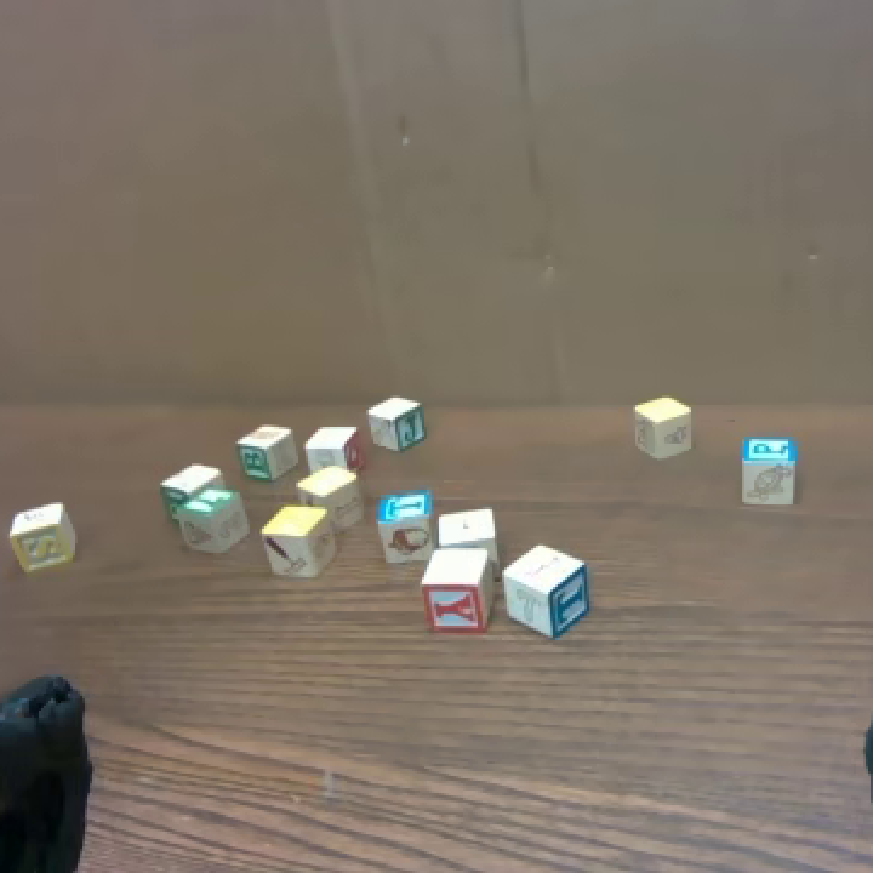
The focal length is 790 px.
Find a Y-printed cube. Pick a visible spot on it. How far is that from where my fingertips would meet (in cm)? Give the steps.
Where the fingertips would meet: at (493, 722), depth ≈ 9.5 cm
Y-printed cube: at (546, 573), depth ≈ 38.7 cm
Forward = object depth - fingertip depth = 38.7 - 9.5 = 29.2 cm
Right of the fingertips ≈ 2.6 cm
Down from the fingertips ≈ 3.4 cm
Straight-line distance = sqrt(forward^2 + right^2 + down^2) = sqrt(29.2^2 + 2.6^2 + 3.4^2) = 29.5 cm
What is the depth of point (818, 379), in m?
0.586
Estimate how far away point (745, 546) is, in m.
0.437
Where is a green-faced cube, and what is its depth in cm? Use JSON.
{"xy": [396, 420], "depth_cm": 59.7}
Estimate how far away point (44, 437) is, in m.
0.736
